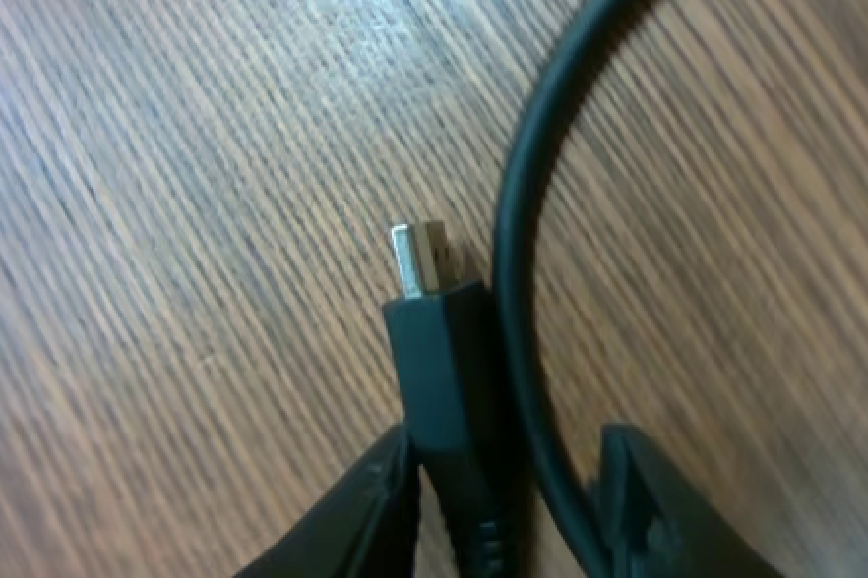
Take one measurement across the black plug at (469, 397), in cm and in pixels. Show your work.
Real span: about 1.6 cm
Endpoints: (406, 410), (507, 390)
Apparent span = sqrt((507 - 406)^2 + (410 - 390)^2) = 103 px
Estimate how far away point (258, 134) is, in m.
0.11
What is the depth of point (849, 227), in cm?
9.5
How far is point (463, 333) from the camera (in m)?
0.09
